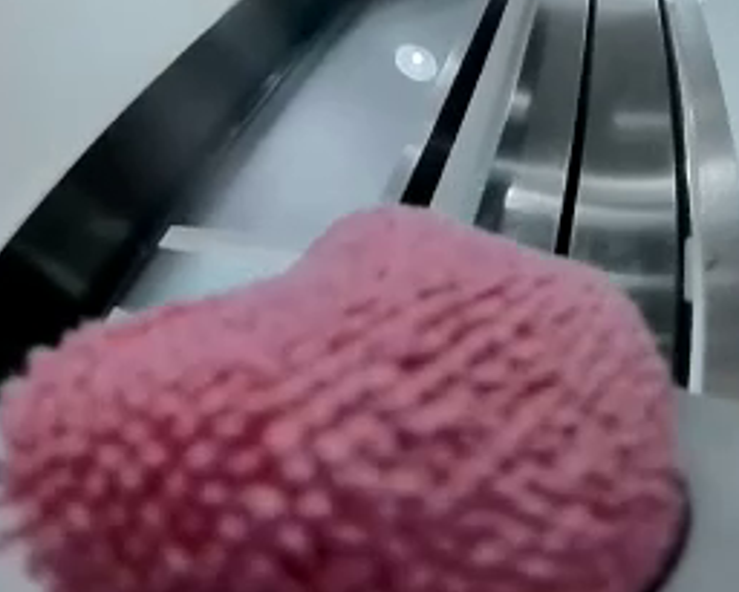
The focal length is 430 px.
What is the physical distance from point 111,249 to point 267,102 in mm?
491

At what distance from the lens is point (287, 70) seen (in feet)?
3.395

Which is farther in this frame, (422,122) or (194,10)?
(194,10)

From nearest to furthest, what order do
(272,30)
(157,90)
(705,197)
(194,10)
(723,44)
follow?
(705,197)
(723,44)
(157,90)
(272,30)
(194,10)

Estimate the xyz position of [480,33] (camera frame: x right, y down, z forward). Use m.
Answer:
(0.128, -0.295, 0.425)

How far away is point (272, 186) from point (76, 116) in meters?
3.596

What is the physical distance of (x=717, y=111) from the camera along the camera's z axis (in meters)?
0.211

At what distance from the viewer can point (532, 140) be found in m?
0.404

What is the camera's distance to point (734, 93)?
293 millimetres

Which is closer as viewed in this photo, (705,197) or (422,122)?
(705,197)

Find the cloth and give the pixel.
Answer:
(368, 483)

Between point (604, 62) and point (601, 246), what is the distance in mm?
241

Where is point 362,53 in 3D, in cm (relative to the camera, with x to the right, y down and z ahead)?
(-2.5, -50.2, 82.0)

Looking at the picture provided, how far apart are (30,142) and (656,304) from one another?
4.160 meters

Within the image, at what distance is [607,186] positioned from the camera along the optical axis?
0.328m

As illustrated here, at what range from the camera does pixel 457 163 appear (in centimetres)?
40.9

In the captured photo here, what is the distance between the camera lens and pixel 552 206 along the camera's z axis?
1.170 ft

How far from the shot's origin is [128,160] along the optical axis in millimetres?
880
